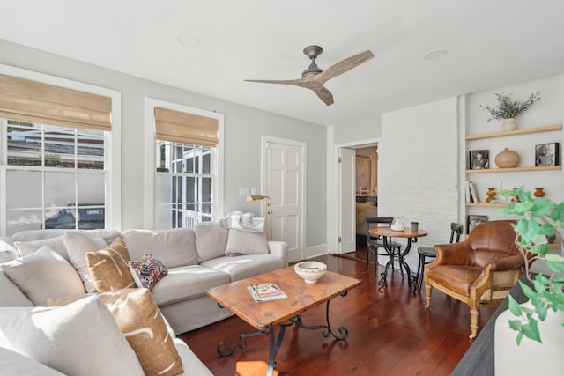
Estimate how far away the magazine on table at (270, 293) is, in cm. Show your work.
Edge pixels: (247, 288), (287, 297)
Actual size ≈ 31.2 cm
Size in the image = sqrt((287 - 247)^2 + (297 - 288)^2) = 41 px
Focal length ≈ 270 px
Distance from the camera = focal length * actual size / size in the image = 270 * 31.2 / 41 = 205.5 cm
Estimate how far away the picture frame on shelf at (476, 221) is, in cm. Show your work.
Edge pixels: (467, 220), (488, 220)
Actual size ≈ 29.1 cm
Size in the image = 488 - 467 = 21 px
Distance from the camera = focal length * actual size / size in the image = 270 * 29.1 / 21 = 374.1 cm
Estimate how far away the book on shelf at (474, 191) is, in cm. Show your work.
Edge pixels: (471, 182), (477, 202)
Actual size ≈ 29.0 cm
Size in the image = sqrt((477 - 471)^2 + (202 - 182)^2) = 21 px
Distance from the camera = focal length * actual size / size in the image = 270 * 29.0 / 21 = 372.9 cm
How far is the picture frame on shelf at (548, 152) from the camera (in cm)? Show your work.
Edge pixels: (534, 154), (559, 154)
Actual size ≈ 28.7 cm
Size in the image = 559 - 534 = 25 px
Distance from the camera = focal length * actual size / size in the image = 270 * 28.7 / 25 = 310.0 cm
